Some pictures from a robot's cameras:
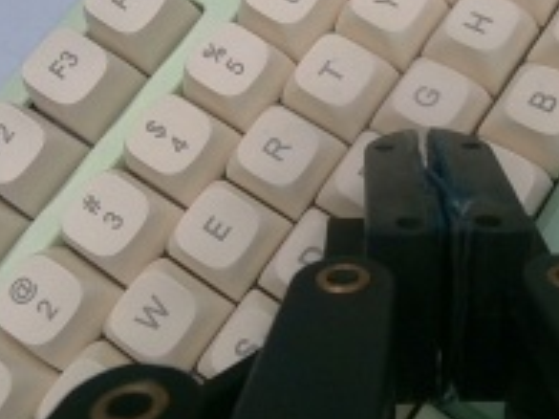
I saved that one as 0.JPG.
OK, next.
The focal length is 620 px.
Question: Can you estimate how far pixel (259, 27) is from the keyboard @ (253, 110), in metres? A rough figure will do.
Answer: Just about 0.02 m.

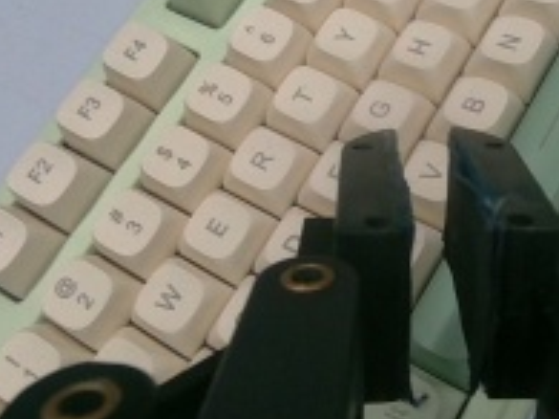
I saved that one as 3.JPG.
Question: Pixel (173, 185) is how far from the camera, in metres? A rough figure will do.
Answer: About 0.15 m.

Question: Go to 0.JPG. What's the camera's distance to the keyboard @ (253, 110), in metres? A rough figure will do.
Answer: Somewhere near 0.13 m.

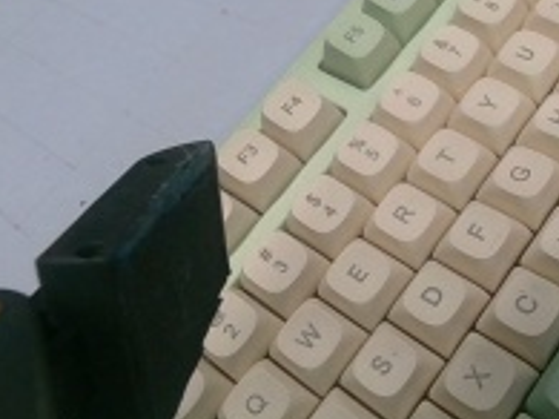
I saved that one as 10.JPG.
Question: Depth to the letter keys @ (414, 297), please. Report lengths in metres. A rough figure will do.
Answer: It's about 0.14 m away.

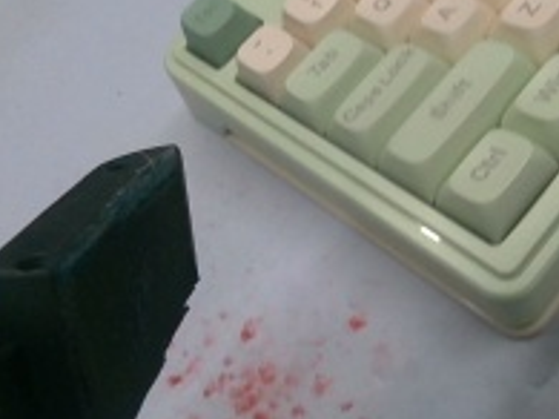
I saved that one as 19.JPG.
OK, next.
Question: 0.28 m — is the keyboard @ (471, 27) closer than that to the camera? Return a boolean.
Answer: True

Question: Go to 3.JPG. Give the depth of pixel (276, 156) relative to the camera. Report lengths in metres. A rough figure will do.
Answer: About 0.15 m.

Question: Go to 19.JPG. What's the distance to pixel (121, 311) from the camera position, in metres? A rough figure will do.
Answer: Roughly 0.08 m.

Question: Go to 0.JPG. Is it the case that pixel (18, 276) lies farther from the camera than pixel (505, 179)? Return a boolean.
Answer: True

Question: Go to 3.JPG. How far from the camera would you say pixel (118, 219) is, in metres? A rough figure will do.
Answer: Roughly 0.15 m from the viewpoint.

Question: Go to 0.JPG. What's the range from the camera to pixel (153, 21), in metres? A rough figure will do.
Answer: About 0.13 m.

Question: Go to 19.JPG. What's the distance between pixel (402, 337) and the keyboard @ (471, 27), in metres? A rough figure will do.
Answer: About 0.08 m, straight-line.

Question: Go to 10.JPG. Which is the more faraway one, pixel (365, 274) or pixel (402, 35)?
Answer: Farther: pixel (402, 35)

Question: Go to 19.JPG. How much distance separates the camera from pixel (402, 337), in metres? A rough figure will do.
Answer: 0.15 m from the camera.

